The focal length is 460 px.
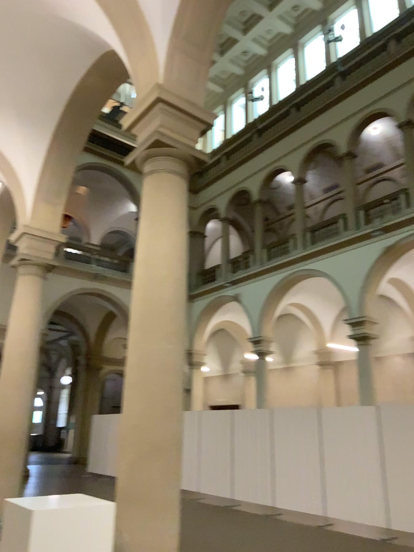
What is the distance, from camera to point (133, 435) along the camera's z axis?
370cm

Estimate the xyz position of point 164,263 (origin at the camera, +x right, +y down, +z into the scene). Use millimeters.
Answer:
(-403, -105, 4238)

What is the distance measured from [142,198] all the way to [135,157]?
0.51 m

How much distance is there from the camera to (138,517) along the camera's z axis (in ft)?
11.6

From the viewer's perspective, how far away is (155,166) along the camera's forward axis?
455cm

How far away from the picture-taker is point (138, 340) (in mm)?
3967

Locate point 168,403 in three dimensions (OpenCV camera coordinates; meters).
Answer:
(-0.33, 1.07, 3.84)

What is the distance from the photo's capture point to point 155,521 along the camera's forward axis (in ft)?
11.7

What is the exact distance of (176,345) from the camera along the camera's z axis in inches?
161

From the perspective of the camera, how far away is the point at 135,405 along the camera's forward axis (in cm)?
379

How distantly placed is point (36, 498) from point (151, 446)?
898 mm

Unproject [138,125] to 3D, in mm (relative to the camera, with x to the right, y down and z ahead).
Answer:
(-733, -1569, 4852)

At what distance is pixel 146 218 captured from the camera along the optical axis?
4.39 metres

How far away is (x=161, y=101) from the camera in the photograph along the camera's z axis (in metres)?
4.78
